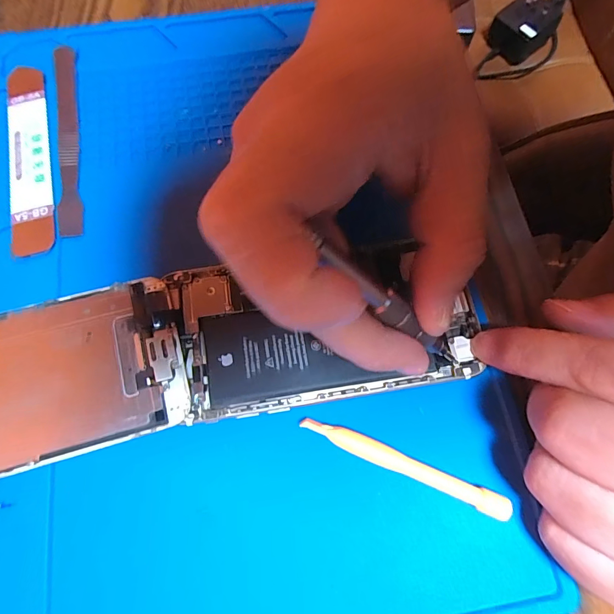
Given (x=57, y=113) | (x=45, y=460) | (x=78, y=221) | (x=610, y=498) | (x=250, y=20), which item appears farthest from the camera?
(x=250, y=20)

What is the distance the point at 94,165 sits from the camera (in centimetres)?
19.2

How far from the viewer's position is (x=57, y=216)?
0.592 feet

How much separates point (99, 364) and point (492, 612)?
0.174 meters

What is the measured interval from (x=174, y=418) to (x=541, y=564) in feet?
0.491

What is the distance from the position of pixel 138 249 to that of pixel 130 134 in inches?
2.75

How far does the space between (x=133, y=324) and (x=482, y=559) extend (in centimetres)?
16.7

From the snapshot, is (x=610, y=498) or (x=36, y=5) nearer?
(x=610, y=498)

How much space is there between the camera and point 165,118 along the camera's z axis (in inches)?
8.00

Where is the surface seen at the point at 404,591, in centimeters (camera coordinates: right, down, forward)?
(3.7, 10.7, 14.1)

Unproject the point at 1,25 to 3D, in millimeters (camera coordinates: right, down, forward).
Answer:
(-184, -170, 227)

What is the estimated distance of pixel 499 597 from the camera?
0.450 feet

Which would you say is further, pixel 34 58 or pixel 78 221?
pixel 34 58

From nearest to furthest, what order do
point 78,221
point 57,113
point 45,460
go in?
1. point 45,460
2. point 78,221
3. point 57,113

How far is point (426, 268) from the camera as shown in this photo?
12.0 centimetres

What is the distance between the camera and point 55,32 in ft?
0.716

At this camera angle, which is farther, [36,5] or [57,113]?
[36,5]

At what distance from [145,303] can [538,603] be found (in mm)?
188

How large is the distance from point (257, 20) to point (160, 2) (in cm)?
6.7

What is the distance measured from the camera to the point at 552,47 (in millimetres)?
614

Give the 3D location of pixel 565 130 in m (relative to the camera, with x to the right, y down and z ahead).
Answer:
(0.297, -0.203, 0.434)

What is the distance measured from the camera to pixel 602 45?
641 millimetres

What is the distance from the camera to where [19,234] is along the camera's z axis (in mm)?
178
